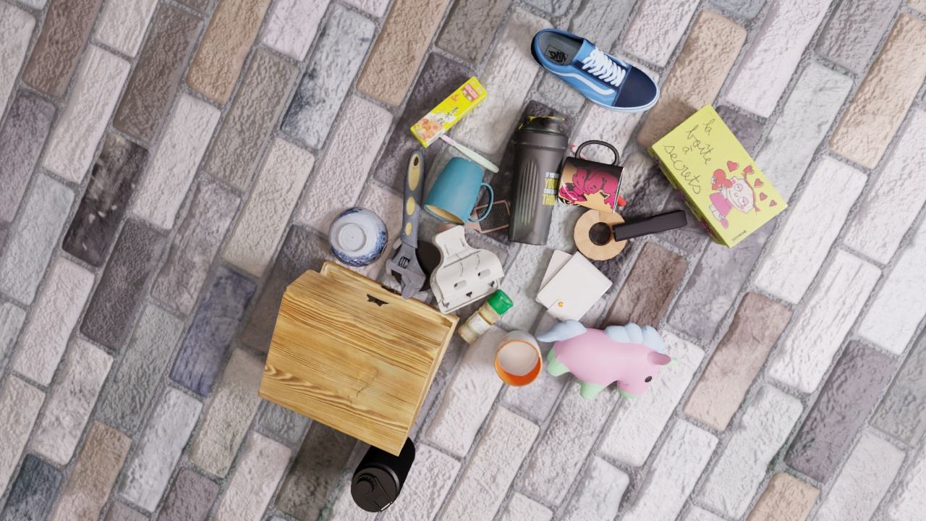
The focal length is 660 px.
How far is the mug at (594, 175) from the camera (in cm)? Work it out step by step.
Edges: (599, 140), (585, 207)
Actual span across the line of sight ≈ 11.8 cm
Apparent span = √((599 - 585)² + (207 - 140)²) = 68 px
Depth = focal length × actual span / apparent span = 660 × 11.8 / 68 = 114.5 cm
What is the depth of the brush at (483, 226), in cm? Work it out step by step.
Edges: (438, 231), (510, 212)
Actual span across the line of sight ≈ 13.6 cm
Apparent span = √((510 - 438)² + (231 - 212)²) = 74 px
Depth = focal length × actual span / apparent span = 660 × 13.6 / 74 = 121.3 cm
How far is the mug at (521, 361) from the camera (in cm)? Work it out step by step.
Edges: (518, 330), (518, 386)
Actual span across the line of sight ≈ 10.1 cm
Apparent span = 386 - 330 = 56 px
Depth = focal length × actual span / apparent span = 660 × 10.1 / 56 = 119.0 cm
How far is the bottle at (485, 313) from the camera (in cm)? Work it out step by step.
Edges: (462, 338), (507, 295)
Actual span across the line of sight ≈ 11.5 cm
Apparent span = √((507 - 462)² + (338 - 295)²) = 62 px
Depth = focal length × actual span / apparent span = 660 × 11.5 / 62 = 122.4 cm
